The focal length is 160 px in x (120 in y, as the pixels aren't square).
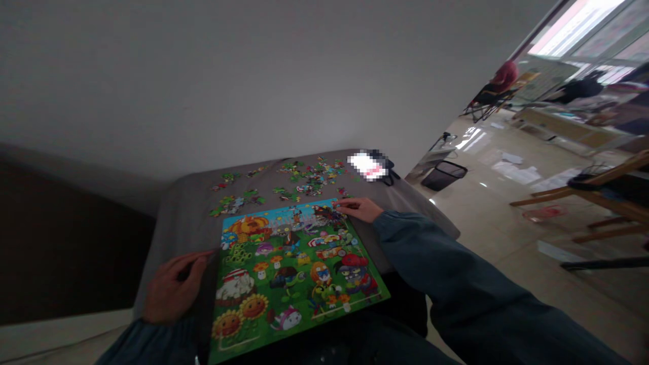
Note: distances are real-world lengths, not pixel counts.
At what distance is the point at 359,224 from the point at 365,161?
32.9 centimetres

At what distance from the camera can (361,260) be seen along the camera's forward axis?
34.7 centimetres

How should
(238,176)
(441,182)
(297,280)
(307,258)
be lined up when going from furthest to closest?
1. (441,182)
2. (238,176)
3. (307,258)
4. (297,280)

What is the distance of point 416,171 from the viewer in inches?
82.94

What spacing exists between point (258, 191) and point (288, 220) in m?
0.153

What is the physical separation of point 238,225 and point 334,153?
44.6 cm

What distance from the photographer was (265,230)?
0.391 metres

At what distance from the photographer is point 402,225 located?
334 mm

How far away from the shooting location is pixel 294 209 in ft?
1.448

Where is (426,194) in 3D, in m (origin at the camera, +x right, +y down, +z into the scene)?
(0.912, 0.135, 1.522)

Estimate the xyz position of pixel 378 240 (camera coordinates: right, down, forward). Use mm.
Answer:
(113, 175, 375)

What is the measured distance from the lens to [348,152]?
631 millimetres

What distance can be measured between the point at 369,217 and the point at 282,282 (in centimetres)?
24.7

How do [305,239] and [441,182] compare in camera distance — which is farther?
[441,182]

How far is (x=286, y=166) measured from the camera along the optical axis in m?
0.567

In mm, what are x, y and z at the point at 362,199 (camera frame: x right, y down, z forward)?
(84, 55, 405)

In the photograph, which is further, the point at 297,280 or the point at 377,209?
the point at 377,209

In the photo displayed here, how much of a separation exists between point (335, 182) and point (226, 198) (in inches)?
12.65

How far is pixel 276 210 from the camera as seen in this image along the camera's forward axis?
17.15 inches

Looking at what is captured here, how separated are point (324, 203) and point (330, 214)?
48 millimetres

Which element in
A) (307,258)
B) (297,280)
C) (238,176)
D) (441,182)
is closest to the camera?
(297,280)

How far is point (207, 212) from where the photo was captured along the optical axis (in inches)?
16.50

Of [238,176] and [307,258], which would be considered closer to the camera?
[307,258]
